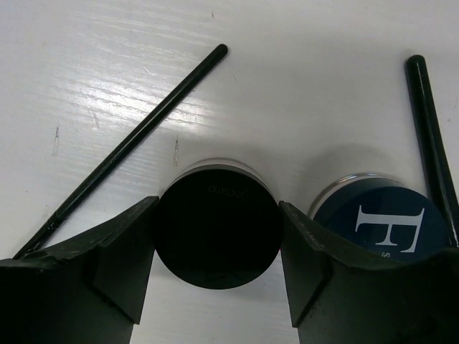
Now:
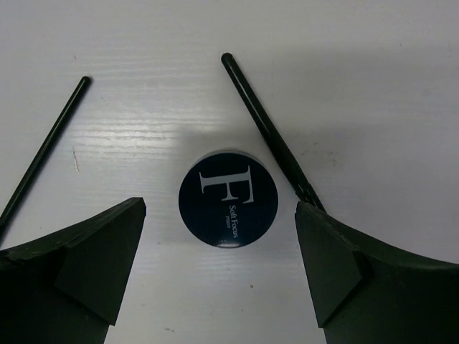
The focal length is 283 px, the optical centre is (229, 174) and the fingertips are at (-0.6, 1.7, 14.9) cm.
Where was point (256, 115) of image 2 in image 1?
[430, 142]
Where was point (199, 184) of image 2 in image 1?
[354, 219]
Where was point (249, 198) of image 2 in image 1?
[409, 248]
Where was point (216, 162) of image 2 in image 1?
[384, 197]
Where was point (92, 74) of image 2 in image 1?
[230, 44]
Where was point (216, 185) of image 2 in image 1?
[376, 224]
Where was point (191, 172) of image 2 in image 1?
[346, 201]
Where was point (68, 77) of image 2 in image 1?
[198, 40]
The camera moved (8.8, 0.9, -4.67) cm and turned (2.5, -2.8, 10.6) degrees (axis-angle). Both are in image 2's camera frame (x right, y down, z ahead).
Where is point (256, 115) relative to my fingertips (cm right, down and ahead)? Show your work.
Match in image 1: (430, 142)
Lens distortion: small
Corrected for the turn = (430, 142) rotated by (-2.5, 2.8, -10.6) degrees = (441, 115)
Disparity in x = 441 − 256 = 185 px
Pixels from centre = 441 − 229 = 212 px
Depth = (focal length × move right − pixels from centre × move ahead) / disparity = (283 × 8.8 − 212 × (-4.67)) / 185 = (2490.4 − (-990.04)) / 185 = 3480.44 / 185 = 18.8 cm
Right of the camera = (x − centre x) × depth / focal length = (256 − 229) × 18.8 / 283 = 1.8 cm
Down from the camera = (y − centre y) × depth / focal length = (115 − 174) × 18.8 / 283 = -3.9 cm
From the fingertips = (right, down, depth) − fingertips = (1.8, -3.9, 18.8) − (-0.6, 1.7, 14.9) = (2.4, -5.6, 3.9) cm
If I closed now, would that point be between the fingertips? no
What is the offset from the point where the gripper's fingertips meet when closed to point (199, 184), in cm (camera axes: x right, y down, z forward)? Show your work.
Match in image 1: (354, 219)
Lens distortion: small
Corrected for the turn = (354, 219) rotated by (-2.5, 2.8, -10.6) degrees = (379, 207)
Disparity in x = 379 − 199 = 180 px
Pixels from centre = 379 − 229 = 150 px
Depth = (focal length × move right − pixels from centre × move ahead) / disparity = (283 × 8.8 − 150 × (-4.67)) / 180 = (2490.4 − (-700.5)) / 180 = 3190.9 / 180 = 17.7 cm
Right of the camera = (x − centre x) × depth / focal length = (199 − 229) × 17.7 / 283 = -1.9 cm
Down from the camera = (y − centre y) × depth / focal length = (184 − 174) × 17.7 / 283 = 0.6 cm
From the fingertips = (right, down, depth) − fingertips = (-1.9, 0.6, 17.7) − (-0.6, 1.7, 14.9) = (-1.3, -1.1, 2.8) cm
If I closed now, would that point be between the fingertips? no
